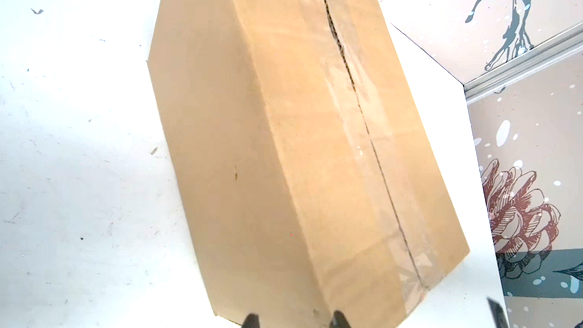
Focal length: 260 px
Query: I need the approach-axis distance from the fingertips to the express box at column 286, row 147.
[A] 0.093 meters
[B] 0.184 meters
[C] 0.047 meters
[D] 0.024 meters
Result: C
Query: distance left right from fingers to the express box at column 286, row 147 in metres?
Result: left by 0.002 meters
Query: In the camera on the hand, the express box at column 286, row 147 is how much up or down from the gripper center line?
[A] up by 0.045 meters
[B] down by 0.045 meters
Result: A
